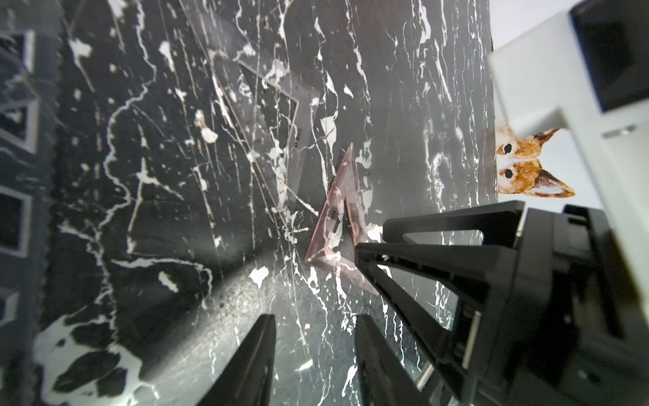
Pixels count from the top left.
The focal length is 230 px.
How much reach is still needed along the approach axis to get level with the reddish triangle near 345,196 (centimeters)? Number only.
9.0
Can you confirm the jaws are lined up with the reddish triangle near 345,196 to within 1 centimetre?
no
